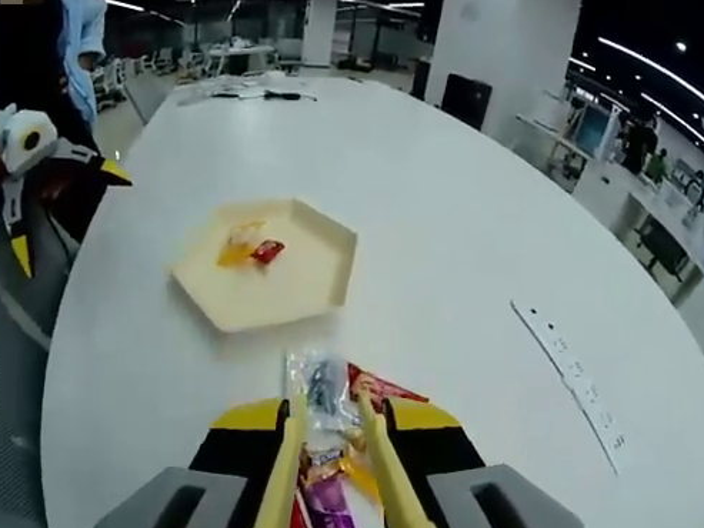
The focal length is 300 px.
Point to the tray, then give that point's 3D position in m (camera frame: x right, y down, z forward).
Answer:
(309,283), at (-0.048, 0.022, 0.337)

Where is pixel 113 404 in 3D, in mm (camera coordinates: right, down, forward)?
(-220, 131, 192)

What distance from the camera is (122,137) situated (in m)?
2.671

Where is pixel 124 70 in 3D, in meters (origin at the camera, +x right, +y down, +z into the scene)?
(-4.340, -3.824, 3.689)

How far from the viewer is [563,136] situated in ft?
6.054

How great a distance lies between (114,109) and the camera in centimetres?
366.6

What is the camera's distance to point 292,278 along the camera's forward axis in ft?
1.113

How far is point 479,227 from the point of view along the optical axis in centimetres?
49.7

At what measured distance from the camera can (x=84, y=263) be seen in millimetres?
302

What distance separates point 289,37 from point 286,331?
6.443 meters

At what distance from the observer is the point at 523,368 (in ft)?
0.961

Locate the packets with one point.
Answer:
(317, 384)

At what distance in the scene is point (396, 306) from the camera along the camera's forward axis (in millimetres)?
339

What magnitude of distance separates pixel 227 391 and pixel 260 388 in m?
0.030

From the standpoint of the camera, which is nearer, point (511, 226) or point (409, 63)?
point (511, 226)

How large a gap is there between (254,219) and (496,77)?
9.032 ft

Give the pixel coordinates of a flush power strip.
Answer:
(573,376)

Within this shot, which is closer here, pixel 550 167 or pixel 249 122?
pixel 249 122

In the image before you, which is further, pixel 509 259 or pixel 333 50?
pixel 333 50

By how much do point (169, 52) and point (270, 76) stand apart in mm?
5334
